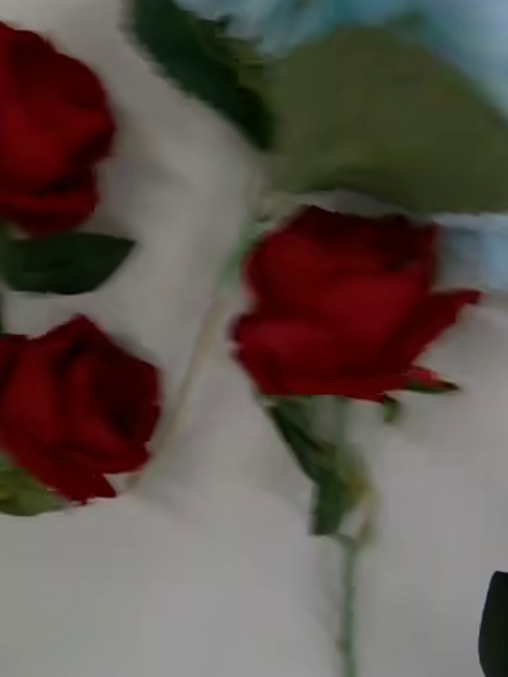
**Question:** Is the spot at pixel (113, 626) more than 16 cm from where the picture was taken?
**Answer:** Yes.

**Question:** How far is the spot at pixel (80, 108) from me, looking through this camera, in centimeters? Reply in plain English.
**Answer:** The range from the camera to the spot at pixel (80, 108) is 21.6 cm.

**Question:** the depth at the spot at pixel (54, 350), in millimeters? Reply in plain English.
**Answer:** The camera is separated from the spot at pixel (54, 350) by 242 mm.

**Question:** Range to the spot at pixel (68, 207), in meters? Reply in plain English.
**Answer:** Seen from the camera, the spot at pixel (68, 207) lies at a depth of 0.237 m.

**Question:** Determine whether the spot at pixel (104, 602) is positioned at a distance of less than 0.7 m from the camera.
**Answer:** Yes.

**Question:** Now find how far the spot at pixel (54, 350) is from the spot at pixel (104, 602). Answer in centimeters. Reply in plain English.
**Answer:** As the crow flies, the spot at pixel (104, 602) to the spot at pixel (54, 350) is 18.0 cm.

